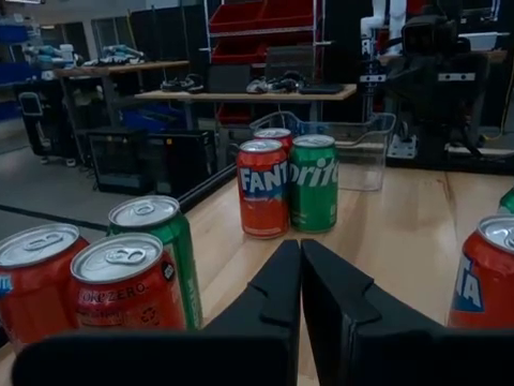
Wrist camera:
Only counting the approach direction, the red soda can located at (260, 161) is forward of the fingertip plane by 309mm.
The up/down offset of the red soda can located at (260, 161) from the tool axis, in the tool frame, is 47mm down.
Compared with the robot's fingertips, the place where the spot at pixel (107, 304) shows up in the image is lower.
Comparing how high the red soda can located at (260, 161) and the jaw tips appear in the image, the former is higher.
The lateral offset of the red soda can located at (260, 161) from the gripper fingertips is 16mm to the left.
